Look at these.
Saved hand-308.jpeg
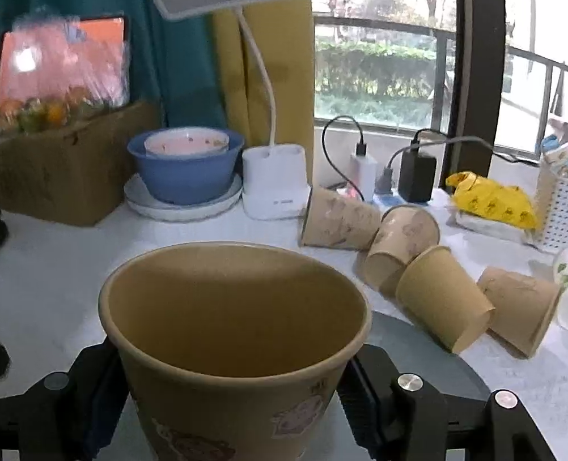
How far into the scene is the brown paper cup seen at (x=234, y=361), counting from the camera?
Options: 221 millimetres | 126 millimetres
126 millimetres
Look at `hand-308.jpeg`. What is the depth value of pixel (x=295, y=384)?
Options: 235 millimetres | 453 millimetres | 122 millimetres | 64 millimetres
64 millimetres
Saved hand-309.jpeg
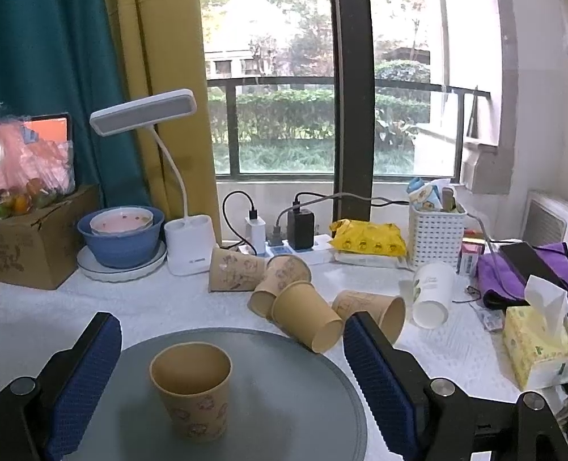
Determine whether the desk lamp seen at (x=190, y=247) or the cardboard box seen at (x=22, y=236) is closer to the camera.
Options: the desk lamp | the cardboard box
the cardboard box
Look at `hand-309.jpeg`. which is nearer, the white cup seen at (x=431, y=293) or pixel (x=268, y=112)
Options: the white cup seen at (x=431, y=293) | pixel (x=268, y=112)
the white cup seen at (x=431, y=293)
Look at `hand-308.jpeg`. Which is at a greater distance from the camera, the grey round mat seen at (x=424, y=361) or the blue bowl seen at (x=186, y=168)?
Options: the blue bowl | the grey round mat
the blue bowl
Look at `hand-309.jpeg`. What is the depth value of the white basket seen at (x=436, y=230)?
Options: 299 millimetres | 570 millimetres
570 millimetres
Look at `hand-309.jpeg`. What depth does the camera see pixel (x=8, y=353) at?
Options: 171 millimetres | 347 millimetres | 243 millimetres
347 millimetres
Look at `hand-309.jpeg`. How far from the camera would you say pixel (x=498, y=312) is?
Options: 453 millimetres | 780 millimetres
453 millimetres
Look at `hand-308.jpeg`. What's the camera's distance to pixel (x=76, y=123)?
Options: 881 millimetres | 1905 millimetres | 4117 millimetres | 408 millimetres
408 millimetres
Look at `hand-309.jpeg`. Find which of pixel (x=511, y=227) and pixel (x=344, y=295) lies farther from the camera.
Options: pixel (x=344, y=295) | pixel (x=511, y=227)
pixel (x=511, y=227)
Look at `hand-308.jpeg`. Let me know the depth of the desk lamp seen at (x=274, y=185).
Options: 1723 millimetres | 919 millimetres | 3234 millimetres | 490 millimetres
490 millimetres
